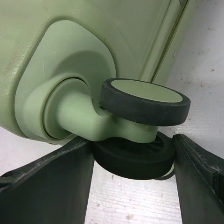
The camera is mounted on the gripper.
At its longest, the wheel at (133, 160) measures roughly 44 mm.
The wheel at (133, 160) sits 102 mm from the camera.
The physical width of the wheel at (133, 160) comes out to 20 mm.
